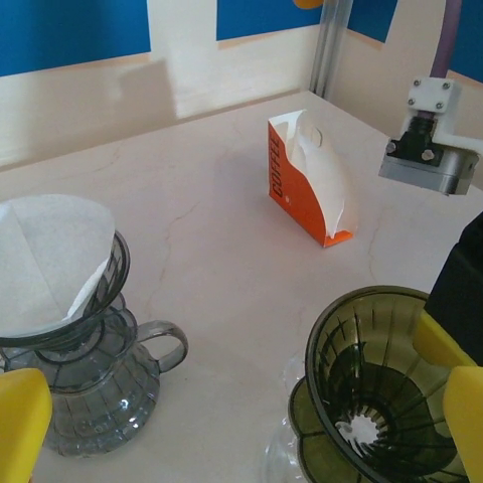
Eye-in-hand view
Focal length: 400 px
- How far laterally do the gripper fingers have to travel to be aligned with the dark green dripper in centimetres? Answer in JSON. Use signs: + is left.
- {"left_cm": -8.5}
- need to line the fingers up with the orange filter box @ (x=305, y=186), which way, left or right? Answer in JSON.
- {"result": "right"}
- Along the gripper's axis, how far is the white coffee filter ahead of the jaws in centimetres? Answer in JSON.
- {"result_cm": 15.7}
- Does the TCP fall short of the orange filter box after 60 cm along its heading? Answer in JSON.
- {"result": false}
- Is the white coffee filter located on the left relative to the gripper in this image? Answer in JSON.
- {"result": true}
